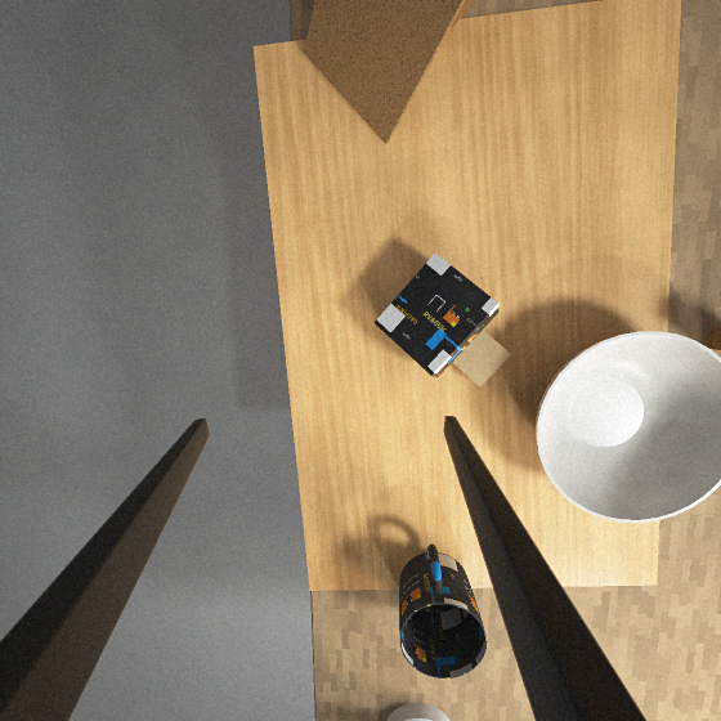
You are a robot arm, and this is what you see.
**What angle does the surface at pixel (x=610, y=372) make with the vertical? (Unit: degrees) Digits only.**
77

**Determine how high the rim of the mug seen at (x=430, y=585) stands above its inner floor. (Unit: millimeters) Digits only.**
80

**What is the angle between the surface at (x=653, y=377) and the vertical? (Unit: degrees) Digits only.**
56

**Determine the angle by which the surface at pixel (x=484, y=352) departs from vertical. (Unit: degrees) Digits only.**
90

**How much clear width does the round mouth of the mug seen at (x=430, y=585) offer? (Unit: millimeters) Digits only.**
84

